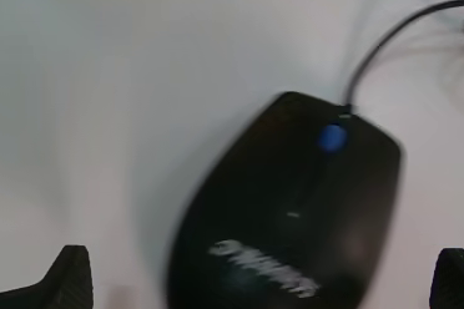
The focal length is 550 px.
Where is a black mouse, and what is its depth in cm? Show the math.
Position in the image: (282, 231)
Edges: (195, 197), (364, 292)
Apparent size = sqrt((364 - 195)**2 + (292 - 197)**2) = 194 px
Real size ~ 6.1 cm
Distance = focal length * real size / apparent size = 550 * 6.1 / 194 = 17.3 cm
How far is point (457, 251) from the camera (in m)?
0.14
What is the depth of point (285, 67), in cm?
23.0
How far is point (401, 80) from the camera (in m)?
0.23
